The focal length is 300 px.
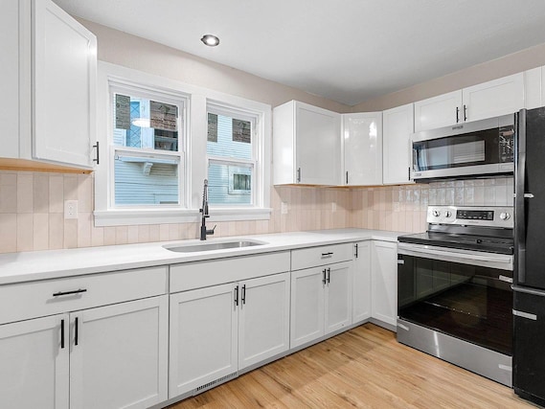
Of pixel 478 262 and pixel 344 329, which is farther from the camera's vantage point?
pixel 344 329

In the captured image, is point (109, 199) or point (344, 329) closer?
point (109, 199)

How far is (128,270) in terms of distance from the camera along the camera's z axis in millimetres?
1555

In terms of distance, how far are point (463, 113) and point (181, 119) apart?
2.40 meters

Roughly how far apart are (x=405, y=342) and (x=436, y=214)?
1.20 meters

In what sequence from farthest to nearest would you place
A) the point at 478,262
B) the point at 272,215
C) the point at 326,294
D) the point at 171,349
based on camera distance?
the point at 272,215 > the point at 326,294 > the point at 478,262 > the point at 171,349

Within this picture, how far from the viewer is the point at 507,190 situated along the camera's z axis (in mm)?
2563

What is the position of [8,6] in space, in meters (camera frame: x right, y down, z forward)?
(-1.22, -0.91, 1.32)

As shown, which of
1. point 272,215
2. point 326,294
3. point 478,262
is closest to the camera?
point 478,262

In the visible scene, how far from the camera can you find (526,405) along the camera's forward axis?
6.02ft

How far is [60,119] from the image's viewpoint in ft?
5.19

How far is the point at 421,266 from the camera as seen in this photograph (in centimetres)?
248

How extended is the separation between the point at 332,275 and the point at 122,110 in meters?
2.21

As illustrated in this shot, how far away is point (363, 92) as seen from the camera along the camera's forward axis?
3.44 m

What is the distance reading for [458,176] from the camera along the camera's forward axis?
2.53m

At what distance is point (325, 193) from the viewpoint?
3.57 m

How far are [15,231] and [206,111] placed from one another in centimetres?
163

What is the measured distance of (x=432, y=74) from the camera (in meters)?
2.96

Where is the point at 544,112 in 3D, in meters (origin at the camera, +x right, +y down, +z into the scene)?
(1.61, -0.55, 1.84)

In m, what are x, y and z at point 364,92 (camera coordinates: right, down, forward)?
(1.04, -1.28, 3.44)

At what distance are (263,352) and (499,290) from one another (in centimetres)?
165

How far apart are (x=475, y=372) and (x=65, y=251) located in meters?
2.90

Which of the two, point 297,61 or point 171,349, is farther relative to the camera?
point 297,61
